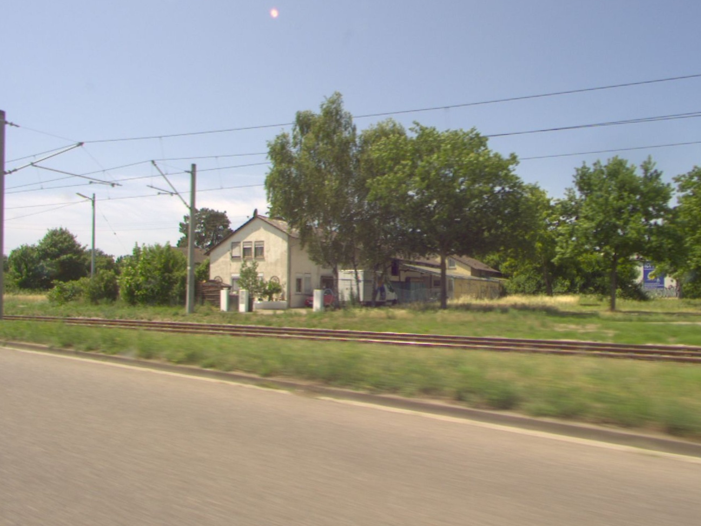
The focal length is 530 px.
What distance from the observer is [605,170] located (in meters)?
35.5

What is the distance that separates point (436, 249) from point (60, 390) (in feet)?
89.0

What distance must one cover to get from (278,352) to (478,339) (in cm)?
1019

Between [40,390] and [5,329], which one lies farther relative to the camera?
[5,329]

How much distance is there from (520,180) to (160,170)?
60.2 feet

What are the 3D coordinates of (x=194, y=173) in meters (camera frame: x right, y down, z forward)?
(-7.62, -4.25, 27.20)

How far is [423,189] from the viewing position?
1121 inches

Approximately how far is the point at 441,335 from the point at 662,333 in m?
7.55

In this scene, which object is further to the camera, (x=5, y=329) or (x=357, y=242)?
(x=357, y=242)

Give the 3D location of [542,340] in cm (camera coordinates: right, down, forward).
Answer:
(648, 251, 1732)

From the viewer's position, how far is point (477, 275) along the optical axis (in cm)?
6928

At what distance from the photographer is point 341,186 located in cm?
3066

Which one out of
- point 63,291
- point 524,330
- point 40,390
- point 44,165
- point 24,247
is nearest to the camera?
point 40,390

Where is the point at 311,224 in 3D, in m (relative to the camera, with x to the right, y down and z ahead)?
(-2.27, -2.19, 32.26)

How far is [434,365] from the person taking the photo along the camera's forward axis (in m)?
7.72

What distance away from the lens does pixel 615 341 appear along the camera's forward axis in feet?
53.9

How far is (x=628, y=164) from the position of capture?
33538 mm

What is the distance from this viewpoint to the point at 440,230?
98.7ft

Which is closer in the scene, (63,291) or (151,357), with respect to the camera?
(151,357)

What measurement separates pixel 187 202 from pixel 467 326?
49.4 ft

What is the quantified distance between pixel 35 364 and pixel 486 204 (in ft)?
81.2

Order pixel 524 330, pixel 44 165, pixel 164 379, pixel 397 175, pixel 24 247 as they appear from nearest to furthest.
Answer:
pixel 164 379 < pixel 524 330 < pixel 44 165 < pixel 397 175 < pixel 24 247

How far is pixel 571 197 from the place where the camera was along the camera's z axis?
118ft
